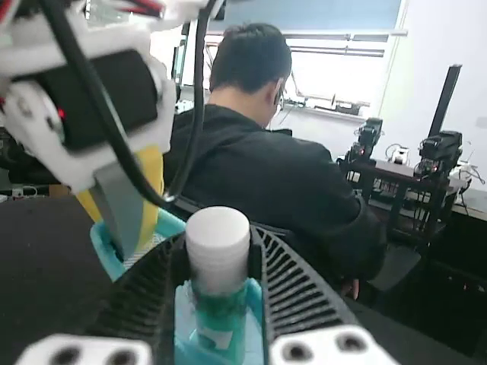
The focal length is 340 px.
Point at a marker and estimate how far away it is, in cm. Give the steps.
Pixel: (218, 238)
Endpoints: (192, 285), (246, 285)
Size in the image = 246 - 192 = 54 px
Actual size: about 2.0 cm
Distance from the camera = focal length * actual size / size in the image = 340 * 2.0 / 54 = 12.6 cm
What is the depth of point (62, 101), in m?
0.106
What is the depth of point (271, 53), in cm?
74.8
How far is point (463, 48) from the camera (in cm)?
209.7
